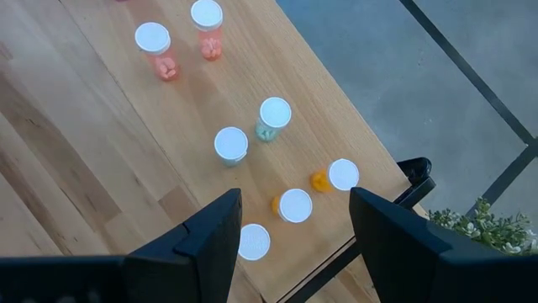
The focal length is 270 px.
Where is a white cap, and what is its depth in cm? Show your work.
Location: (255, 241)
Endpoints: (252, 260), (257, 224)
Size in pixels = sqrt((257 - 252)**2 + (260 - 224)**2) = 36 px
Actual size ~ 2.6 cm
Depth = focal length * actual size / size in pixels = 270 * 2.6 / 36 = 19.5 cm
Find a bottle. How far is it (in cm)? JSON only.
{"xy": [152, 36], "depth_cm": 21.9}
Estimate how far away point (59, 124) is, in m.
0.38
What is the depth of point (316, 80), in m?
0.30
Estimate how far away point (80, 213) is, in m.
0.37
